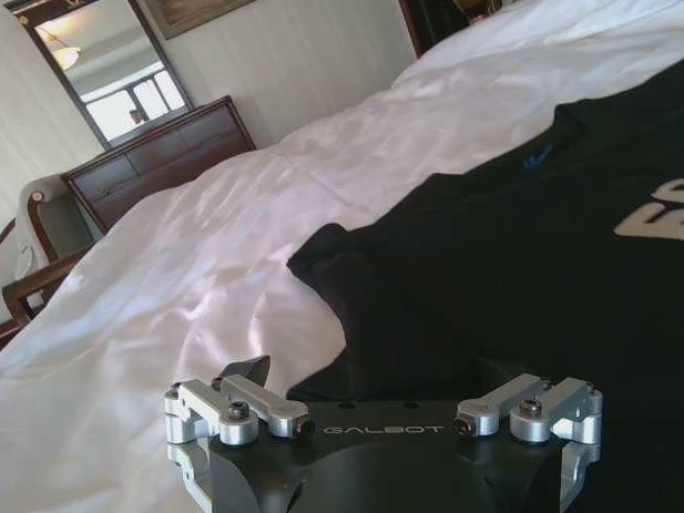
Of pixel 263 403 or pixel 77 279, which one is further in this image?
pixel 77 279

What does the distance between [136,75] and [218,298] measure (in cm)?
319.6

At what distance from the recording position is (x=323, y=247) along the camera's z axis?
0.353 metres

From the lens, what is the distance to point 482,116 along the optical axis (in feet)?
1.982

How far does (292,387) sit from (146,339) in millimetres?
229

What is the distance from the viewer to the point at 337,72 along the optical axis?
3.418 meters

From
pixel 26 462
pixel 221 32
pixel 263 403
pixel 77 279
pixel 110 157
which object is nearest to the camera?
pixel 263 403

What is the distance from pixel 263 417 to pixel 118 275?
63.7 centimetres

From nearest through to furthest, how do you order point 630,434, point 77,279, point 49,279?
point 630,434 < point 77,279 < point 49,279

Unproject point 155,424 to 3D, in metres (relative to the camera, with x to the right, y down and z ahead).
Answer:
(-0.120, 0.109, 0.280)

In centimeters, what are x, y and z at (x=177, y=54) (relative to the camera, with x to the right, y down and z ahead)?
(-114.7, -141.0, 307.6)

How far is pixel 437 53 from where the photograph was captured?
1.436 meters

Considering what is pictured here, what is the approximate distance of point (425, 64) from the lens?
150.1cm

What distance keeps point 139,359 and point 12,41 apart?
3.389 meters

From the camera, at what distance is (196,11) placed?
303.7 cm

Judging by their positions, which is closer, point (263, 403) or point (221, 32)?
point (263, 403)

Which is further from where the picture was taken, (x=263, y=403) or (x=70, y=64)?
(x=70, y=64)

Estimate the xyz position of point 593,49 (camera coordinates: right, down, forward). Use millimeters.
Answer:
(394, -324, 681)

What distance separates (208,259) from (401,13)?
349.4 centimetres

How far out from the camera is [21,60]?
2.816 m

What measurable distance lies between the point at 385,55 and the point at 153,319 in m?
3.484

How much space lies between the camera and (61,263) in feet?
4.839

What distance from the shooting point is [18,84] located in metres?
2.842
